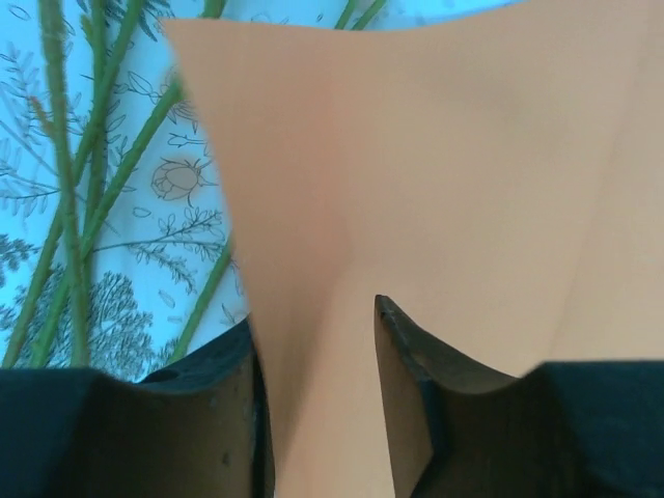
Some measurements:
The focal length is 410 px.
- When the gripper slides sideways to push the thin green stem at (52,20), which side of the gripper leads, right or left, from the camera's view?
- left
- If the robot turns its camera a little to the right, does the paper at (464,170) move toward the middle of the view?
- yes
